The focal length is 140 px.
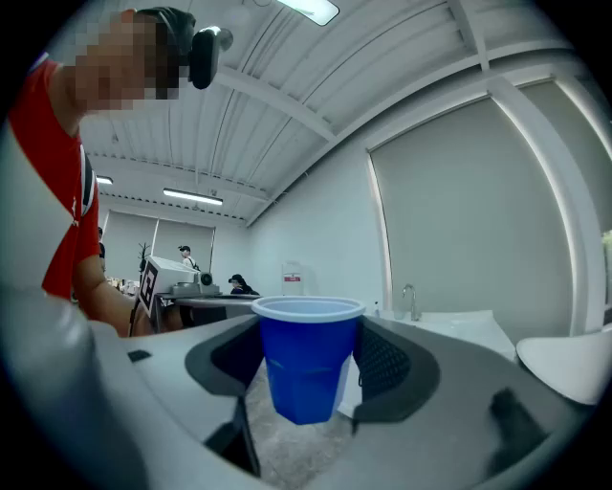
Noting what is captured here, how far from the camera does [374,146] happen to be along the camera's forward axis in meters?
1.38

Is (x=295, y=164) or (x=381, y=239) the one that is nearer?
(x=381, y=239)

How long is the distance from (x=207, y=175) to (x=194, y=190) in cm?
72.9

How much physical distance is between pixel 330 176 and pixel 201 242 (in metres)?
3.86

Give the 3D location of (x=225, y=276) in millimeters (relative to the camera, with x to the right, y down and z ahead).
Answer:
(-2278, 873, 3647)

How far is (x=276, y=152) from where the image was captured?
1891mm

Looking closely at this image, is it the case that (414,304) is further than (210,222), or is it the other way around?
(210,222)

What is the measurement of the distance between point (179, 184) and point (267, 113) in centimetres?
229.0

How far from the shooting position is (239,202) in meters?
3.26

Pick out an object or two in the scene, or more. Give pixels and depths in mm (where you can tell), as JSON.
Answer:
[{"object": "cup", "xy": [309, 360], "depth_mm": 61}, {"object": "counter", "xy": [460, 331]}]

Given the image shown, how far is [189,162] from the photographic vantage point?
180.2 cm

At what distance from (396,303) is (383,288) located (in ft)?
0.67

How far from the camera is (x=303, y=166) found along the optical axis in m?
1.94

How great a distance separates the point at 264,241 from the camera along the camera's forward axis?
126.25 inches

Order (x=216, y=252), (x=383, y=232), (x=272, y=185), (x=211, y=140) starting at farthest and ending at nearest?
1. (x=216, y=252)
2. (x=272, y=185)
3. (x=211, y=140)
4. (x=383, y=232)

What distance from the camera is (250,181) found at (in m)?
2.51

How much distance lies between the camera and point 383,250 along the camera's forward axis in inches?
46.35

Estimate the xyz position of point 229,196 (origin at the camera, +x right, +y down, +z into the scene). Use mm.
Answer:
(-1785, -1095, 2970)
